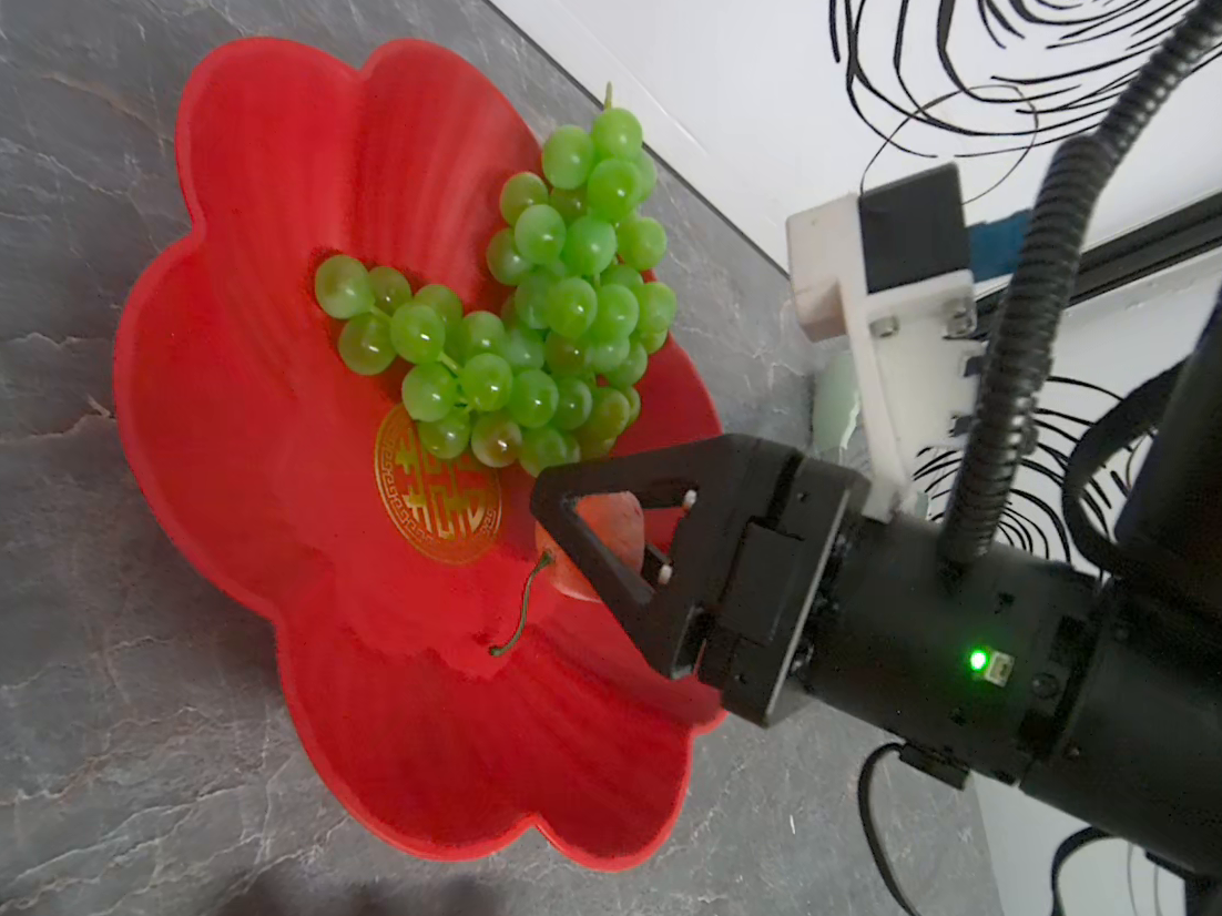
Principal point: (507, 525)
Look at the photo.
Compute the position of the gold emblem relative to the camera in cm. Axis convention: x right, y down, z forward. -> (-2.3, -1.4, 27.1)
